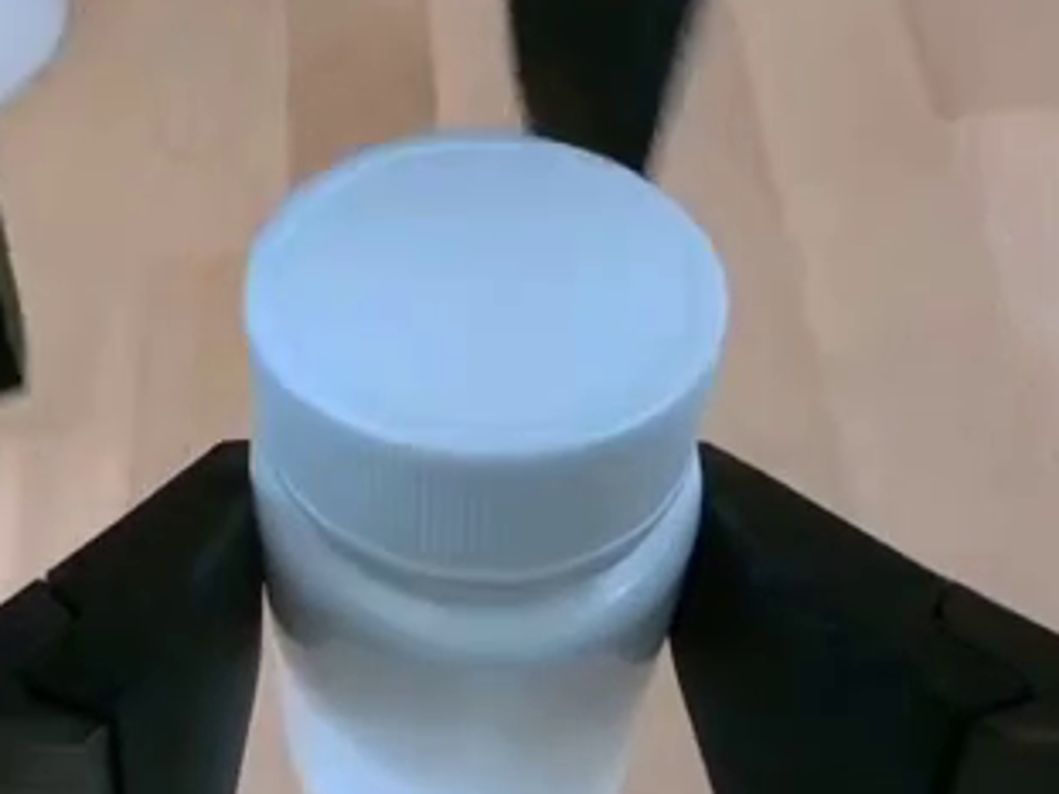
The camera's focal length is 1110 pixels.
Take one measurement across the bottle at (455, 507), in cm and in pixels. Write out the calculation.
Real size: about 3.5 cm
Opposite edges: (257, 507), (699, 507)
Size in pixels = 699 - 257 = 442 px
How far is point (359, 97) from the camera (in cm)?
34.4
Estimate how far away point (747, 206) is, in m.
0.300
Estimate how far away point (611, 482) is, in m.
0.074
